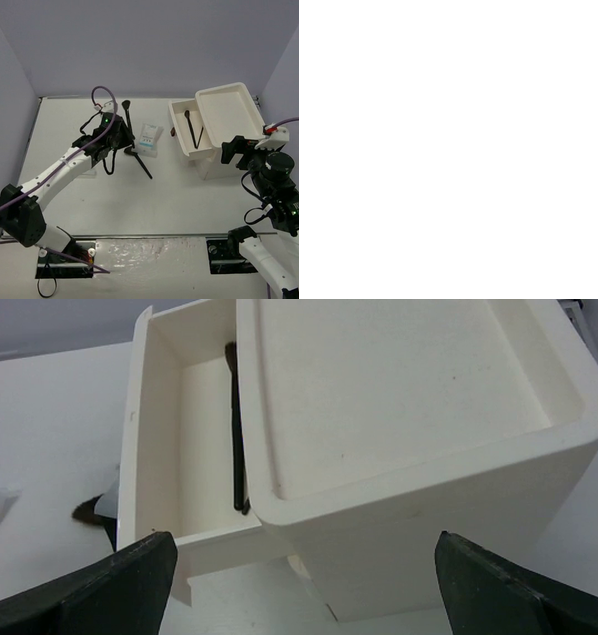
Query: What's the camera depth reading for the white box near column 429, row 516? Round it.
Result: Approximately 0.25 meters.
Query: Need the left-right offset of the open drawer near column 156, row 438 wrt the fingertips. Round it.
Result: Left: 0.12 meters.
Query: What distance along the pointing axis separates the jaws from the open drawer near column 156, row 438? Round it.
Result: Approximately 0.18 meters.
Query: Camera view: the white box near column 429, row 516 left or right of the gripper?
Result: Right.
